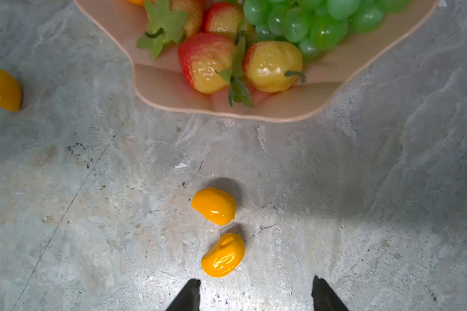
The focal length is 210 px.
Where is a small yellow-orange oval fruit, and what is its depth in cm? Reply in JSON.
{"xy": [221, 259], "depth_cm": 17.5}
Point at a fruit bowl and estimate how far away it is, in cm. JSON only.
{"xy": [162, 88], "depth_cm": 15.0}
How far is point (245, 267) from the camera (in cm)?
19.4
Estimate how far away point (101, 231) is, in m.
0.208
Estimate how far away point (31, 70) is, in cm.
22.7
